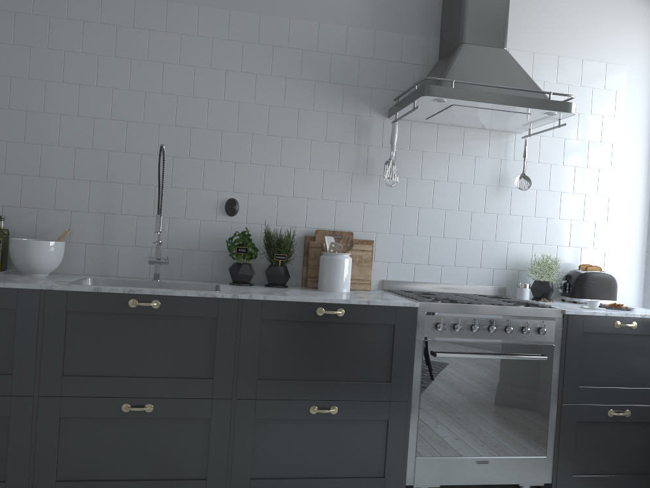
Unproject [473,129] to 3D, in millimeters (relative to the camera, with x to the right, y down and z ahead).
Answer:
(892, -685, 3457)

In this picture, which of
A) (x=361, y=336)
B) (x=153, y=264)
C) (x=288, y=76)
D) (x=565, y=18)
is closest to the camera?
(x=361, y=336)

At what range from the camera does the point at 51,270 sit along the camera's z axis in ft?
9.37

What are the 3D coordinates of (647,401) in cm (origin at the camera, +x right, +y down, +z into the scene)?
(169, 82, 301)

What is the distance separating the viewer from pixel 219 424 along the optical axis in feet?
8.50

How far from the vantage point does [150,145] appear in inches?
122

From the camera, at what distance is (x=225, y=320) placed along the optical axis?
8.49ft

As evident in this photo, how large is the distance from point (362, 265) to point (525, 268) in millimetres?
1057

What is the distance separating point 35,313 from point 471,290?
2.33m

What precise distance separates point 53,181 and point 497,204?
2.52 meters

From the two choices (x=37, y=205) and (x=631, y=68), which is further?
(x=631, y=68)

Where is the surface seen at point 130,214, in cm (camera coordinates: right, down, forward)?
(-105, -16, 309)

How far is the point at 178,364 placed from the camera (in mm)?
2561

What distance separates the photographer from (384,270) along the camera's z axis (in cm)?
337

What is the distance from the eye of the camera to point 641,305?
12.1 feet

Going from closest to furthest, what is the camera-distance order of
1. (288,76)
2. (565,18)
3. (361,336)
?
(361,336), (288,76), (565,18)

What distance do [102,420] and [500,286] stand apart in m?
2.33

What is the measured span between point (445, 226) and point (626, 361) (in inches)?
47.0

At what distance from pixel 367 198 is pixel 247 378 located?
129 cm

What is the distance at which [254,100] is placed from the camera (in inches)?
126

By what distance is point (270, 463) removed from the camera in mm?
2647

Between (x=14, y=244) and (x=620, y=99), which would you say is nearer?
(x=14, y=244)
